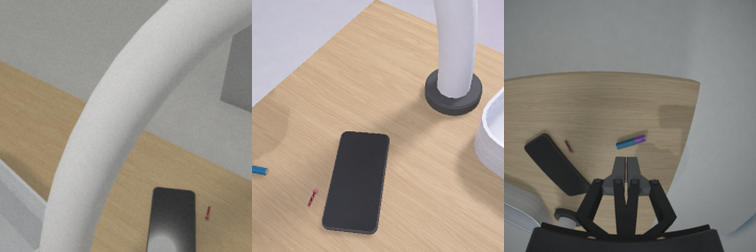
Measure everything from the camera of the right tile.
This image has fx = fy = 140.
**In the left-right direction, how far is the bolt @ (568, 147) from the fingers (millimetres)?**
left 94

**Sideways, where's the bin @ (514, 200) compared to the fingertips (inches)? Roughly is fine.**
left 12

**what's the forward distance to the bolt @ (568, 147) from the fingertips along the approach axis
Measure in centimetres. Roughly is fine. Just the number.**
7

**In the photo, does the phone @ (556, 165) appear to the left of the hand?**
yes

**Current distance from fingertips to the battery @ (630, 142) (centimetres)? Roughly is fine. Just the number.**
7

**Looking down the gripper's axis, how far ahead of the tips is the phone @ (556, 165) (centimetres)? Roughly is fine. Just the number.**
7

